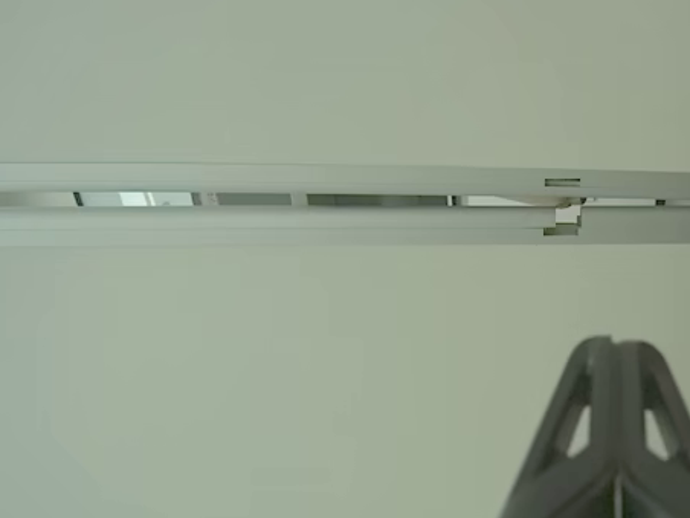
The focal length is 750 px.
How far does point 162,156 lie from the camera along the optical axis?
74.0 centimetres

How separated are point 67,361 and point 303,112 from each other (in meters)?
0.35

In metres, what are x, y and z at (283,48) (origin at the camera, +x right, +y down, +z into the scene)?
(-0.046, -0.173, 0.676)

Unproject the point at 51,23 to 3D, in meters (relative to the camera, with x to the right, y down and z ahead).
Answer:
(-0.223, -0.186, 0.704)

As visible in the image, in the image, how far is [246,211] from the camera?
74.2cm

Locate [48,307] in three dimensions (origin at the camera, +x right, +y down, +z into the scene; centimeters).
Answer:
(-26.7, 4.8, 82.2)

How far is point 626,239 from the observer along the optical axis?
68.6cm

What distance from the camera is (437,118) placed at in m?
0.68

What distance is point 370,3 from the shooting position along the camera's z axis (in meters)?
0.65

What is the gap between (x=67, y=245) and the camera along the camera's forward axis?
78.6 centimetres

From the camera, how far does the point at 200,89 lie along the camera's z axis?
0.70 metres

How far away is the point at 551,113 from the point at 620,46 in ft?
0.27

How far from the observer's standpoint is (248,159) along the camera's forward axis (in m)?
0.73

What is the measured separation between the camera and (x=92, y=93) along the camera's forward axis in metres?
0.72

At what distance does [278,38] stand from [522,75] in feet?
0.66
